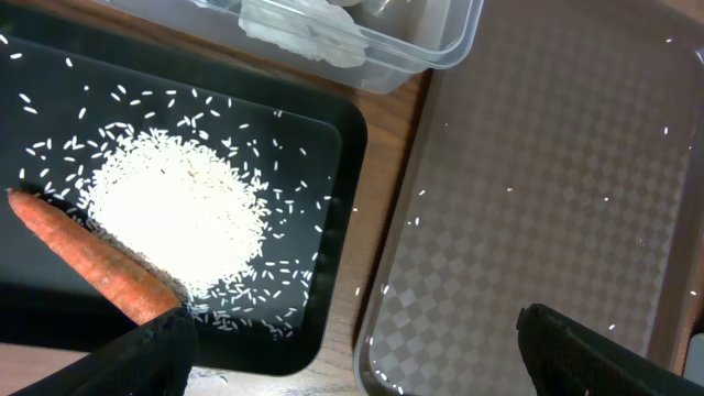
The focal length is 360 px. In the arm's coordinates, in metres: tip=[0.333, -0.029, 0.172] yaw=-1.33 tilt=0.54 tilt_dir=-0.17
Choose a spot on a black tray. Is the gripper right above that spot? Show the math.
Black tray: pixel (57, 315)
Going straight down, the gripper lands at: (297, 250)
Offset right in the image ≈ -0.157 m
Offset up in the image ≈ -0.042 m
Image right, in the arm's axes = (cos(yaw), sin(yaw)) = (cos(-1.33), sin(-1.33)) = (0.238, -0.971)
Image up, in the arm's axes = (-sin(yaw), cos(yaw)) = (0.971, 0.238)
Move = offset right × image right + offset up × image up = -0.157 × (0.238, -0.971) + (-0.042) × (0.971, 0.238) = (-0.078, 0.142) m
Goal = tip + move = (0.333, -0.029) + (-0.078, 0.142) = (0.255, 0.113) m
Distance to move = √((-0.078)² + 0.142²) = 0.162 m
Lined up (within 0.02 m)? 0.162 ≥ 0.02, so no
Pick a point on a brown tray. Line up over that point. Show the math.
Brown tray: pixel (556, 165)
Going straight down, the gripper lands at: (297, 250)
Offset right in the image ≈ 0.227 m
Offset up in the image ≈ 0.073 m
Image right, in the arm's axes = (cos(yaw), sin(yaw)) = (cos(-1.33), sin(-1.33)) = (0.238, -0.971)
Image up, in the arm's axes = (-sin(yaw), cos(yaw)) = (0.971, 0.238)
Move = offset right × image right + offset up × image up = 0.227 × (0.238, -0.971) + 0.073 × (0.971, 0.238) = (0.125, -0.203) m
Goal = tip + move = (0.333, -0.029) + (0.125, -0.203) = (0.458, -0.232) m
Distance to move = √(0.125² + (-0.203)²) = 0.238 m
Lined up before the move (within 0.02 m)? 0.238 ≥ 0.02, so no
